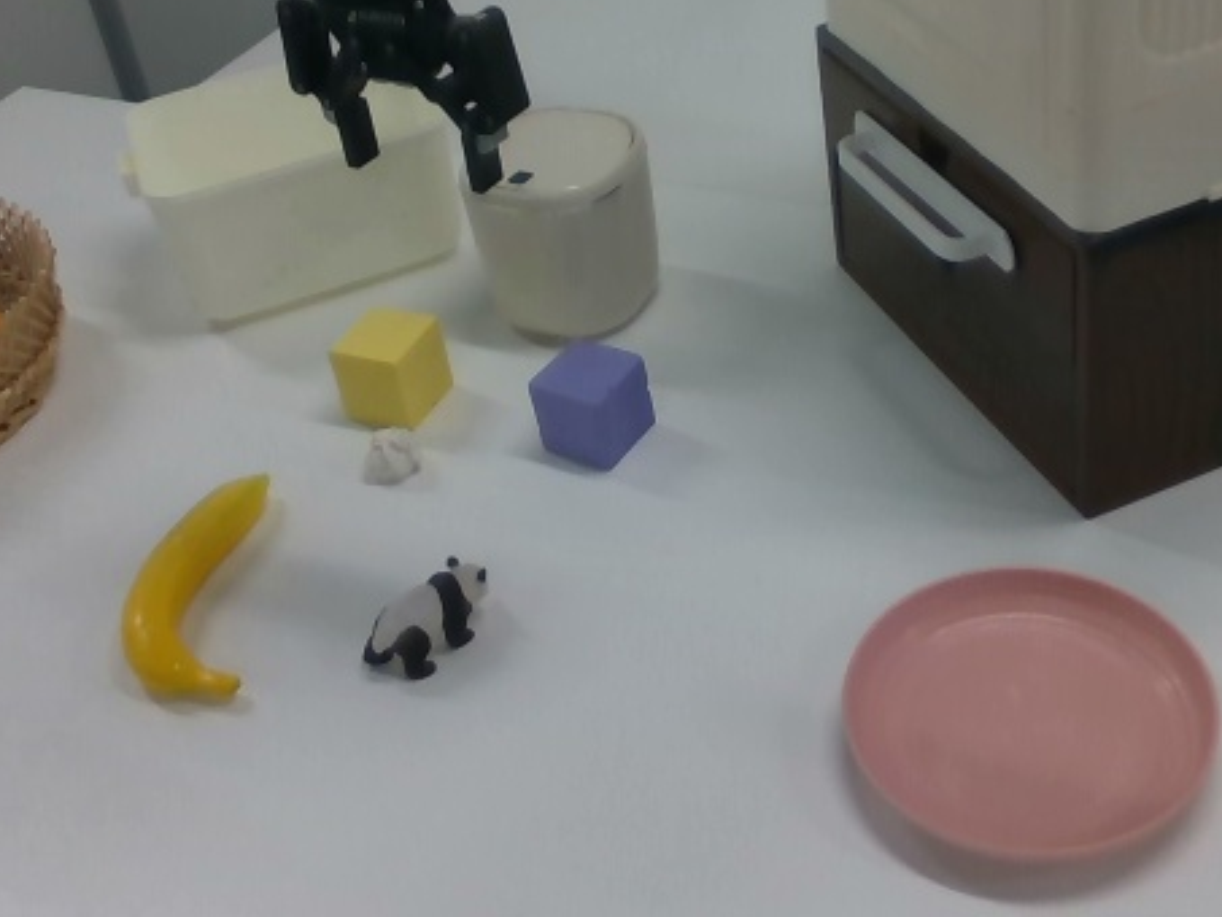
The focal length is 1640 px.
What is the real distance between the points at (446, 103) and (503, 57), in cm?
4.2
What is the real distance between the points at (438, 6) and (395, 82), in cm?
5.5
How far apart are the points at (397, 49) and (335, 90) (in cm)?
7.2
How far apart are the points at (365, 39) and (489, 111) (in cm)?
8.3
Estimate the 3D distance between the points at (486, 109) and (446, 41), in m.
0.047
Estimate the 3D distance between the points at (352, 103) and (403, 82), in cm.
6.1
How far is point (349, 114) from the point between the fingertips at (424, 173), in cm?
5.5
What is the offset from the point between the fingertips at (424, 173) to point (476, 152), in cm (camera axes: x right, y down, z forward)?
3.4, -0.9, -4.4
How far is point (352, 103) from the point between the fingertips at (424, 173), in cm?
5.8
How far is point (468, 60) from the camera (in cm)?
84.8
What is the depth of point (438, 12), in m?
0.858
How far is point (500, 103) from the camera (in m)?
0.858
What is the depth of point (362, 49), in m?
0.882
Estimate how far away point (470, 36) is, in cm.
83.8
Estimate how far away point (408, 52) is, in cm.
86.5
